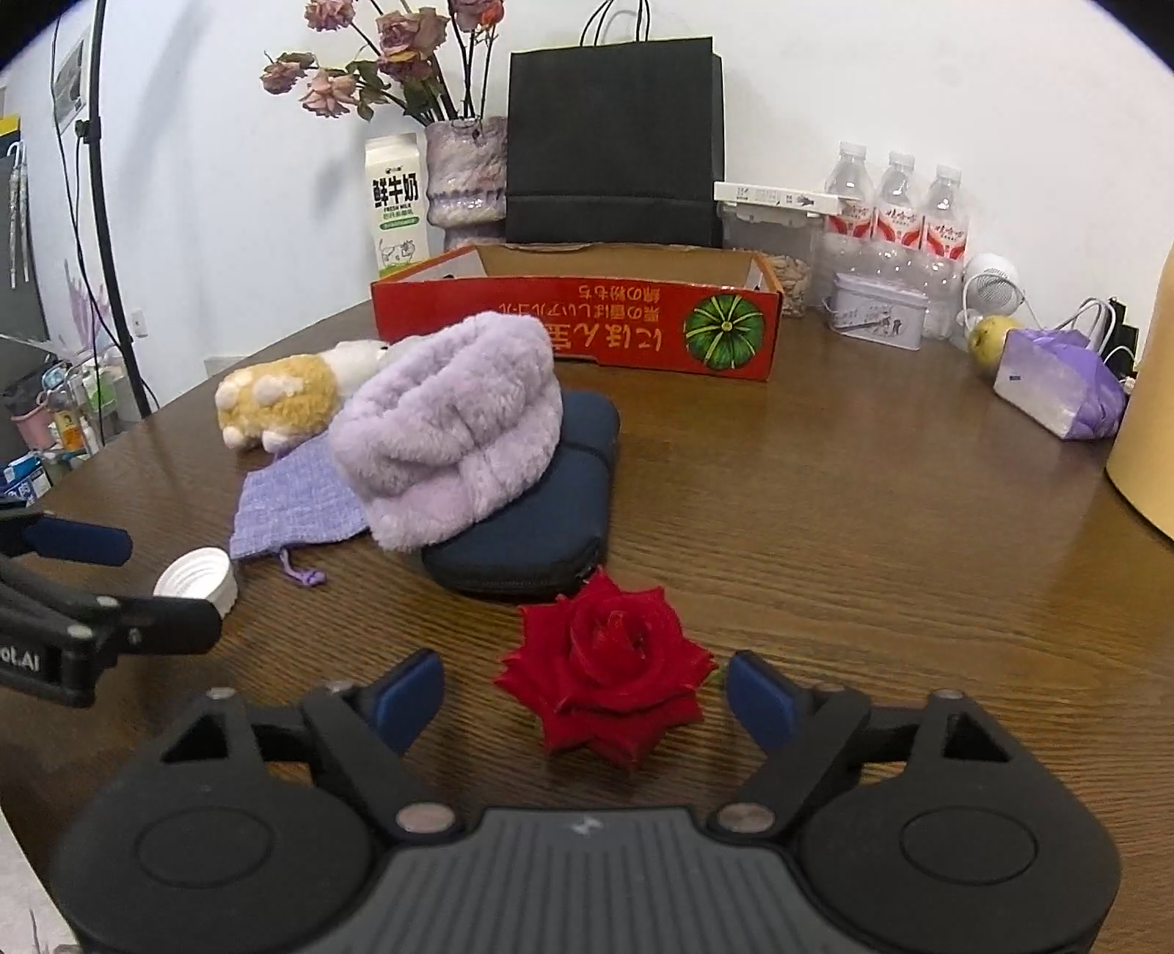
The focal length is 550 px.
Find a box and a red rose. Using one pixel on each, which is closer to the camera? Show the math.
Box: at (617, 306), depth ≈ 37.2 cm
Red rose: at (609, 671), depth ≈ 12.2 cm
Compare the depths: 12.2 < 37.2
Answer: red rose
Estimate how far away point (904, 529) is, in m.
0.24
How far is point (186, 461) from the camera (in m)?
0.31
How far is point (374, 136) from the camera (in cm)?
66.8
